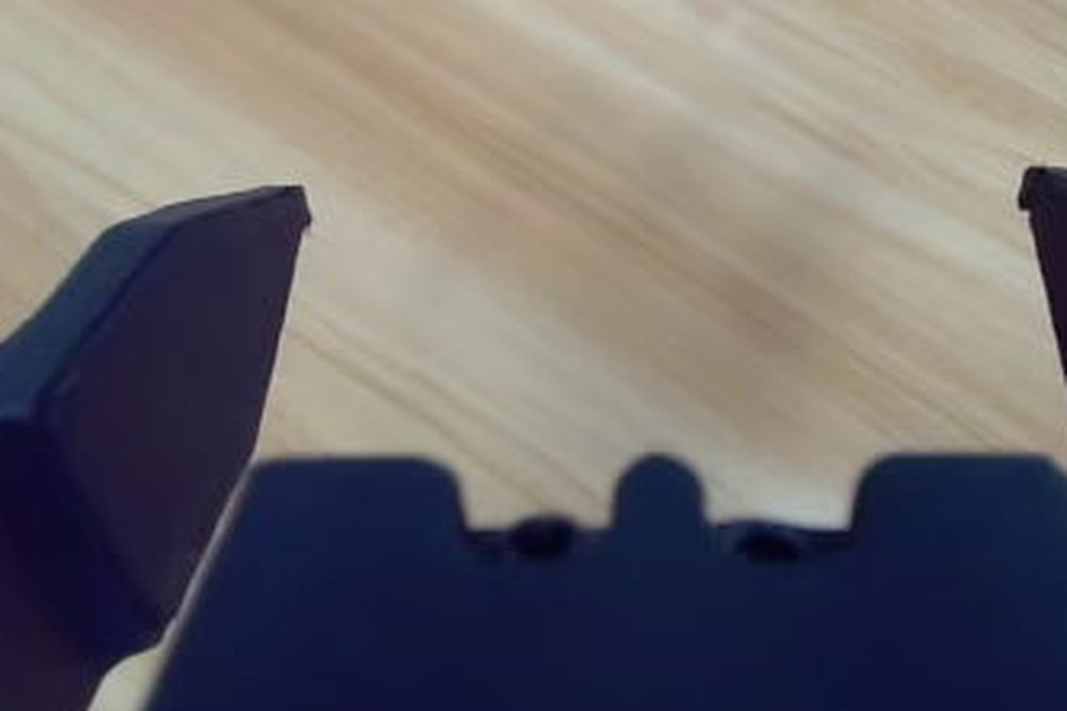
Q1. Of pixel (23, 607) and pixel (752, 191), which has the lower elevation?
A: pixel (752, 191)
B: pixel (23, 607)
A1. A

